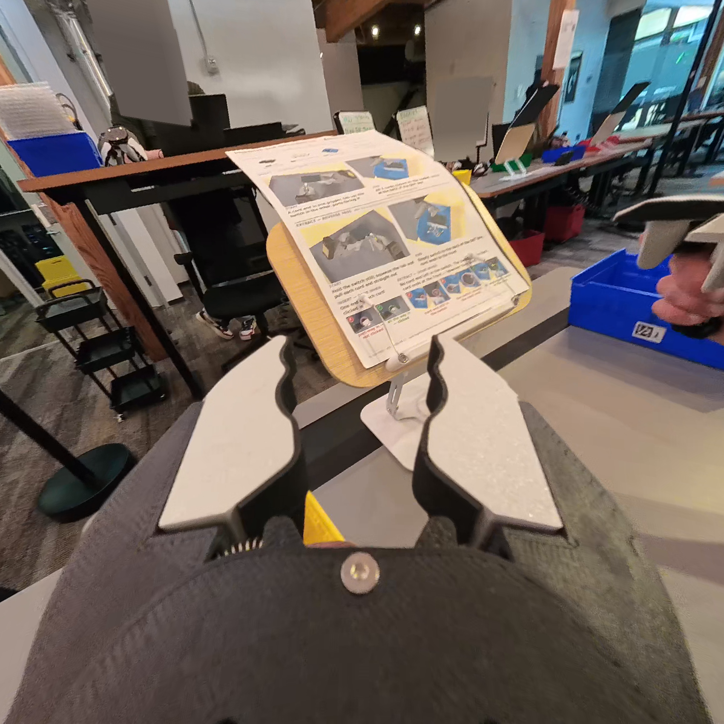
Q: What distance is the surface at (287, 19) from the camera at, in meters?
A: I'd estimate 3.45 metres.
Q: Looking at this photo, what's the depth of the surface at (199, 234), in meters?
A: I'd estimate 1.77 metres.
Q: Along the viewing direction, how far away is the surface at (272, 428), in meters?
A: Around 0.08 metres.
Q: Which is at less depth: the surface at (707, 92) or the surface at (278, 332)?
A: Looks like the surface at (278, 332).
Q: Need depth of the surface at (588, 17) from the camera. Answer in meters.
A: Somewhere near 4.92 metres.
